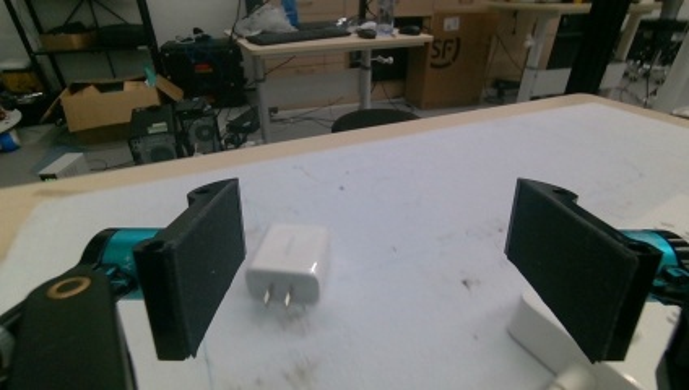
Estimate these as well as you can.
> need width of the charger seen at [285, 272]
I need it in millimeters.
46 mm
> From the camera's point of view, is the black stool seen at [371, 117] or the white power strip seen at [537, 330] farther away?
The black stool
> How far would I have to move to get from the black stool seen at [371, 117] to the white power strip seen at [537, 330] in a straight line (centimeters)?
107.2 cm
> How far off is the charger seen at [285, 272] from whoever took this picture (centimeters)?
21.3 cm
